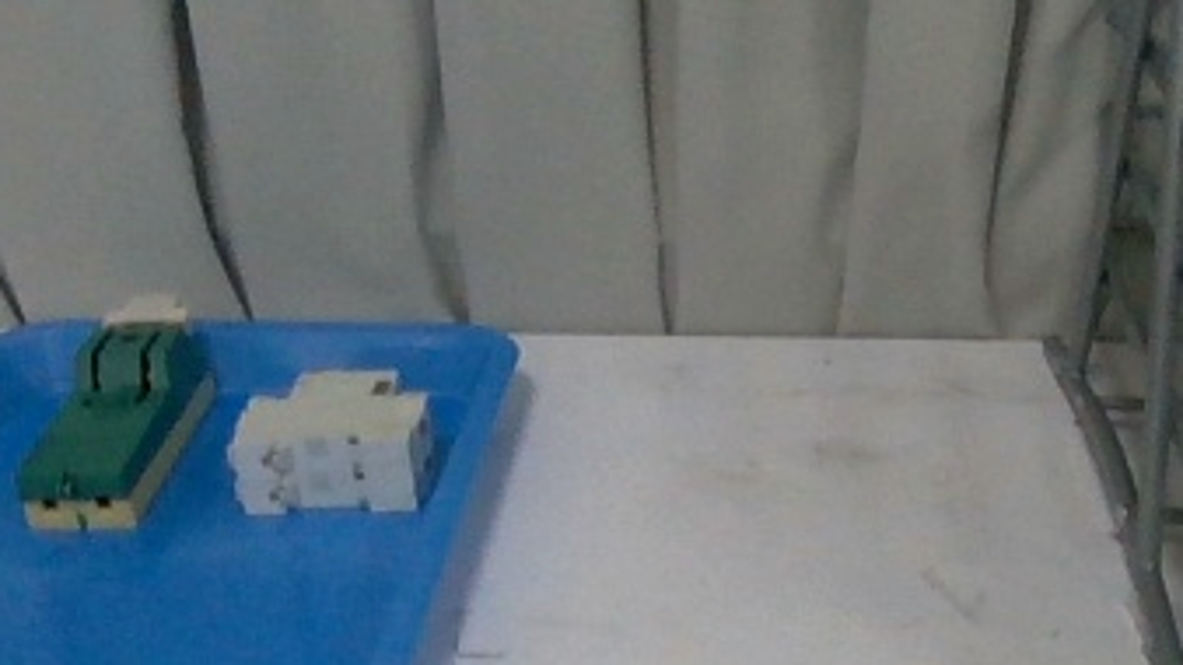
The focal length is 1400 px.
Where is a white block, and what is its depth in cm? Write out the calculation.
Pixel: (330, 449)
Edge pixels: (228, 444), (431, 439)
Span in pixels = √((431 − 228)² + (444 − 439)²) = 203 px
Physical span ≈ 8.3 cm
Depth = focal length × physical span ÷ span in pixels = 1400 × 8.3 ÷ 203 = 57.2 cm
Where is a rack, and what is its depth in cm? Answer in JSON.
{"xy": [1163, 306], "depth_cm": 52.6}
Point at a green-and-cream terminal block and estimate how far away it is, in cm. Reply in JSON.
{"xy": [117, 428], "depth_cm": 60.0}
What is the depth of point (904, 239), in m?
0.71
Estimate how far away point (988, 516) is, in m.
0.61
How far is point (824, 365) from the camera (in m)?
0.73
